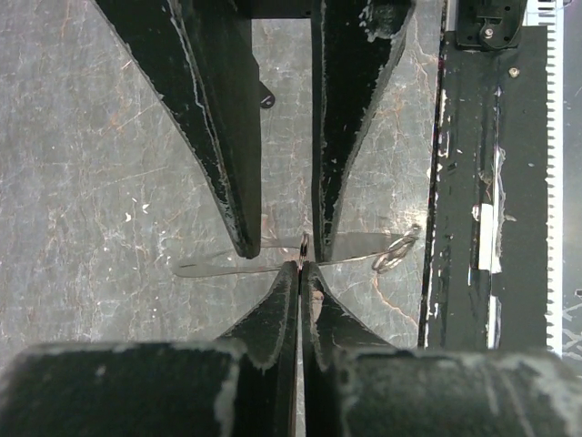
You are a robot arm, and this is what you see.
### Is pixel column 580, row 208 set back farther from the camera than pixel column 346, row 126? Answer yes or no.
yes

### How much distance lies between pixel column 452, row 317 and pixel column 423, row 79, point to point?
10.6 inches

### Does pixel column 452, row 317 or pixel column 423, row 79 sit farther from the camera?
pixel column 423, row 79

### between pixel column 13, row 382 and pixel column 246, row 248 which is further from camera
pixel column 246, row 248

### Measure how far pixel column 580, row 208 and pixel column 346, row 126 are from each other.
16.1 inches

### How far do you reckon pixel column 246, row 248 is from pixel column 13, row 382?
3.6 inches

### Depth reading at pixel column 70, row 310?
18.5 inches

